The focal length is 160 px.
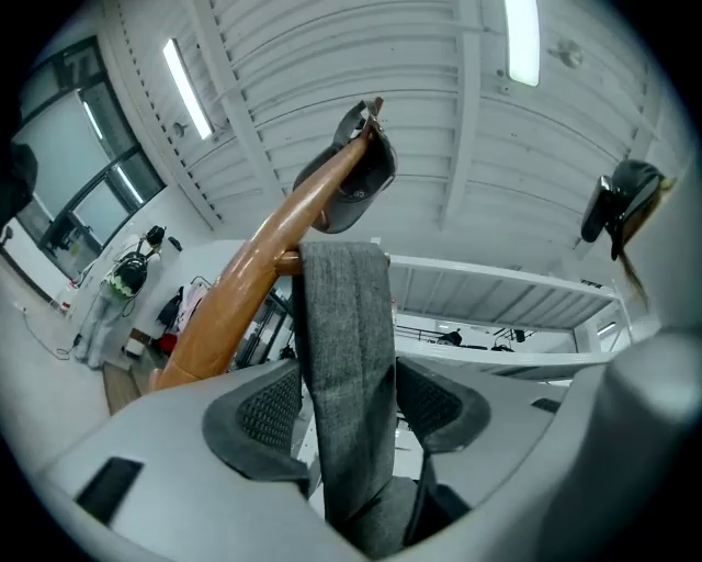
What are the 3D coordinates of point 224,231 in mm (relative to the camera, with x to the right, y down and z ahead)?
(-2417, -951, 2675)

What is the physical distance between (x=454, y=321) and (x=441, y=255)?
1072 mm

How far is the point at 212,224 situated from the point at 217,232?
192 mm

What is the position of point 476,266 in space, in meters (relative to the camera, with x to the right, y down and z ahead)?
(0.651, -0.073, 0.730)

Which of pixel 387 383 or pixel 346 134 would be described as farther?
pixel 346 134

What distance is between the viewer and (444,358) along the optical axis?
52.4cm

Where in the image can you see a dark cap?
(357, 186)

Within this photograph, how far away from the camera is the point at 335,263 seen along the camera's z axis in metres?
0.094

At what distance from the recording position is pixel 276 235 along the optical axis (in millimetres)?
109

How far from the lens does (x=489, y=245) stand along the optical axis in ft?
5.150

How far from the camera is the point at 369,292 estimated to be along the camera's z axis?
0.096 metres

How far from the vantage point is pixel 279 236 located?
4.31 inches

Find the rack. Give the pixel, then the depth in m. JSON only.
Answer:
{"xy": [258, 279], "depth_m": 0.097}

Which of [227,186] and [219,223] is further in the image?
[219,223]

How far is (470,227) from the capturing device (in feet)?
4.943

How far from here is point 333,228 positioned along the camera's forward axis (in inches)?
9.97

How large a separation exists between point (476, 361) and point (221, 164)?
10.419ft

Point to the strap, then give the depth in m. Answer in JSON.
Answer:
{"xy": [352, 352], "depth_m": 0.088}

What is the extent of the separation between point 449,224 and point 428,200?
32.4 centimetres

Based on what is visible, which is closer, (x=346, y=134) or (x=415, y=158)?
(x=346, y=134)
